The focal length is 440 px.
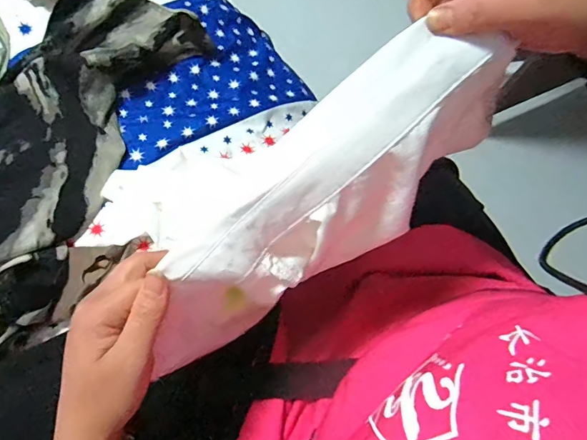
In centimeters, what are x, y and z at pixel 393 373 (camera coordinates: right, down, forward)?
(6.4, 10.0, 30.0)

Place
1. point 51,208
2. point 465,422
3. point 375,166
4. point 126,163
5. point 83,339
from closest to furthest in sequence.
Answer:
1. point 465,422
2. point 83,339
3. point 375,166
4. point 51,208
5. point 126,163

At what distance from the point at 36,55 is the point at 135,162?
0.629 ft

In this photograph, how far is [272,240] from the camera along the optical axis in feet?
0.907

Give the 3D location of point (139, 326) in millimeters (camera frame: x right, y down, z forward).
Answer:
(-90, 61, 248)

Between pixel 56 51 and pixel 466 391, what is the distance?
594 mm

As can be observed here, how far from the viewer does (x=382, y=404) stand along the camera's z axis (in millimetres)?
271

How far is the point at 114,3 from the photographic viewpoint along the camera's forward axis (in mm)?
600

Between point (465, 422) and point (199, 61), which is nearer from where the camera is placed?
point (465, 422)

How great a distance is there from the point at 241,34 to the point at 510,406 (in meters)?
0.668

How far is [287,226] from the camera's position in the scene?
27.6 centimetres

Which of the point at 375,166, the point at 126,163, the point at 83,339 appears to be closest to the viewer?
the point at 83,339

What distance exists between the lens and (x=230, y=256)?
26.6 cm

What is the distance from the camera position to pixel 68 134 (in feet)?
1.731

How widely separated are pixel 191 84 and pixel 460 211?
1.395 feet

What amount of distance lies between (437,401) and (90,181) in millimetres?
465

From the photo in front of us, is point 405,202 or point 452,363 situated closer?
point 452,363

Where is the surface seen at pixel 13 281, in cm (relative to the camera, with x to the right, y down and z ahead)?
(-30.2, 6.5, 44.7)

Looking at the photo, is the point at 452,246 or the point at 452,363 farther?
the point at 452,246

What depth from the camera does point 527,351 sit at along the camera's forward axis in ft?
0.735

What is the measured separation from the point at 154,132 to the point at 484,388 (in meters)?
0.496

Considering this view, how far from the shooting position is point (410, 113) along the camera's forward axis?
0.264 m

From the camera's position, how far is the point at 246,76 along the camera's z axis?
0.669 metres
